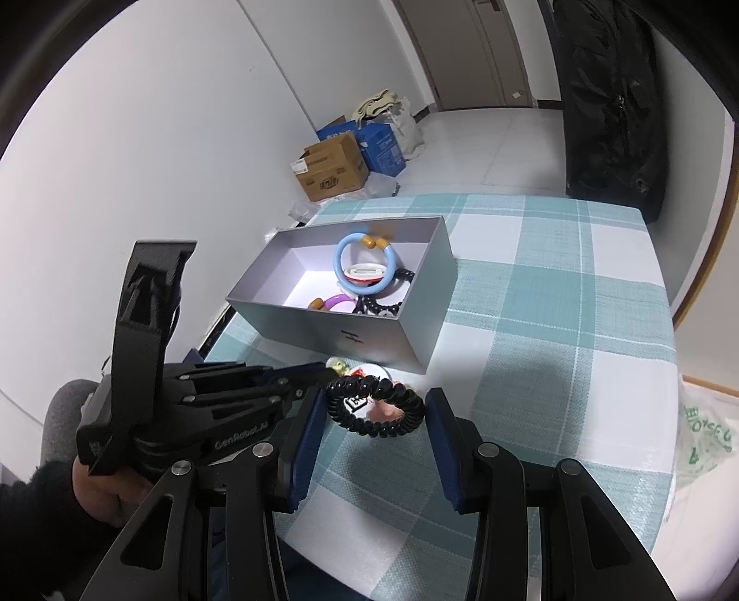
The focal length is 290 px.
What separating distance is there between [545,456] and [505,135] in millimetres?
1802

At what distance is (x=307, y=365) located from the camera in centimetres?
20.2

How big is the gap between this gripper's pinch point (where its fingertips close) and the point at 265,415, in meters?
0.061

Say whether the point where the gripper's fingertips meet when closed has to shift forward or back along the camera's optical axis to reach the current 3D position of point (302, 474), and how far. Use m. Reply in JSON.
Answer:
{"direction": "back", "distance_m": 0.057}

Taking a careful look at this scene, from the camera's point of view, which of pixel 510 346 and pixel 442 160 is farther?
pixel 442 160

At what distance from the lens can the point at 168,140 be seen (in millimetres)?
648

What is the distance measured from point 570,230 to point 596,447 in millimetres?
196

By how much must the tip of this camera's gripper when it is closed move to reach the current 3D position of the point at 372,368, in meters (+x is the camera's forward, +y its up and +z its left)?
(0.075, 0.002, 0.004)

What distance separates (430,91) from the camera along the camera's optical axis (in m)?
1.826

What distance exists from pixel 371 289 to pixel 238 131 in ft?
3.655

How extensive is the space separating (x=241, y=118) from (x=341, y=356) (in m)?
1.177

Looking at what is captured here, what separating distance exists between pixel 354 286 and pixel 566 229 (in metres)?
0.211

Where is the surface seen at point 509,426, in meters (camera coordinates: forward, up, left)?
(0.148, -0.062, -0.079)

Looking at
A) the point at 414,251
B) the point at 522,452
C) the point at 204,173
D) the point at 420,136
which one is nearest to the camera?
the point at 522,452

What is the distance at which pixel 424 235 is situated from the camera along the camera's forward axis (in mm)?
213

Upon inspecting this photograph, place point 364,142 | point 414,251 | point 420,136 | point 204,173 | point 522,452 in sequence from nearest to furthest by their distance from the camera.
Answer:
point 522,452 → point 414,251 → point 204,173 → point 364,142 → point 420,136

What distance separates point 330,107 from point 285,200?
24.63 inches

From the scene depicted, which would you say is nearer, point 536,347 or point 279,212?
point 536,347

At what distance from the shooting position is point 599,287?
0.172 m

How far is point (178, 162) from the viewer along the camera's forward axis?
2.357 feet

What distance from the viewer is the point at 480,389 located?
0.170 m

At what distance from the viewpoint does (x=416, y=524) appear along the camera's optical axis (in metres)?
0.131

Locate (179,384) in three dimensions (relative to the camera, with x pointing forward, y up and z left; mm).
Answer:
(144, -40, 124)

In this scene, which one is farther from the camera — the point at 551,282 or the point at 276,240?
the point at 276,240

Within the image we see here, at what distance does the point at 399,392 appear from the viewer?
107 millimetres

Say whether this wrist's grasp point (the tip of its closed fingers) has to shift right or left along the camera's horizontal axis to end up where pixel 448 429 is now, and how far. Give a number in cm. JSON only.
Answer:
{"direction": "right", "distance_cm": 2.2}

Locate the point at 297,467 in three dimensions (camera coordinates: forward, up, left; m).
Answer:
(0.070, -0.041, 0.022)
